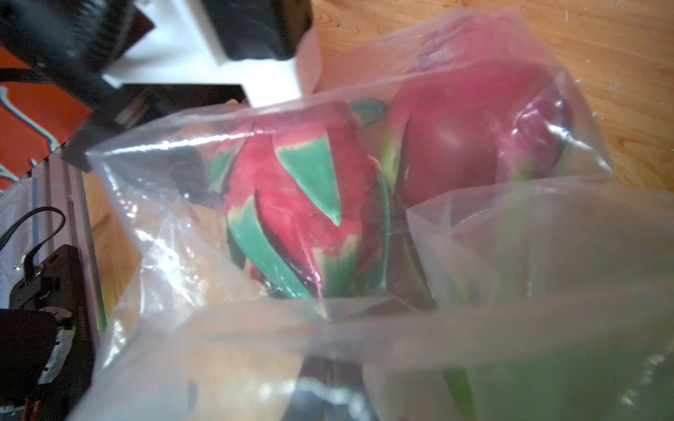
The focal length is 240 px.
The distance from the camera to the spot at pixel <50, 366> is 18.5 centimetres.
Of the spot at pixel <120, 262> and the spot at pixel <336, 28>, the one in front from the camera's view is the spot at pixel <120, 262>.
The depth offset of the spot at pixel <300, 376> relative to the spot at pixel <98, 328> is -12.3 centimetres.
